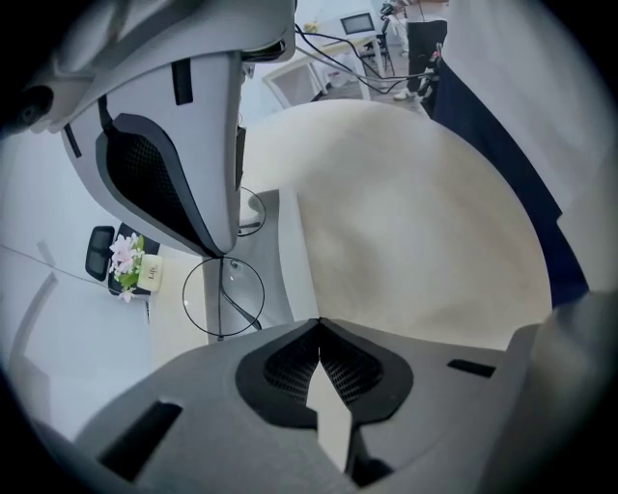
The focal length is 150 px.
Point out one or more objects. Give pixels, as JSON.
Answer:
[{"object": "glasses", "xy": [223, 297]}, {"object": "case", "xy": [274, 252]}]

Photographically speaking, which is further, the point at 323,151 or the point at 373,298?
the point at 323,151

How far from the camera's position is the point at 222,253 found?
3.40 inches

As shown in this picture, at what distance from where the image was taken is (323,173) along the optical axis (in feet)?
0.521

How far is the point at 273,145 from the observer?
230mm

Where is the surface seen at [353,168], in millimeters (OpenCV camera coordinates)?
(44, -85, 143)

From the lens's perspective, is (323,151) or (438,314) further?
(323,151)

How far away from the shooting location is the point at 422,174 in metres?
0.111

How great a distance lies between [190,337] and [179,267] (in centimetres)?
17.9

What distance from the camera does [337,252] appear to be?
0.126 meters

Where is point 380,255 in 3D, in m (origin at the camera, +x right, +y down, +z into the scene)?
(0.054, 0.007, 0.110)

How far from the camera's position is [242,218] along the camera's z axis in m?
0.199

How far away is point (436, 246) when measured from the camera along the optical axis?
0.093m

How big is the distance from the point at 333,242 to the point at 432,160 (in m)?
0.131

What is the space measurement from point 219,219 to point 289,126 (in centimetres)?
27.4

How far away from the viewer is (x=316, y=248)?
13.6 centimetres

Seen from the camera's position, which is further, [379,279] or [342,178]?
[342,178]

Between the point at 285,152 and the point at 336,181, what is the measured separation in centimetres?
11.9
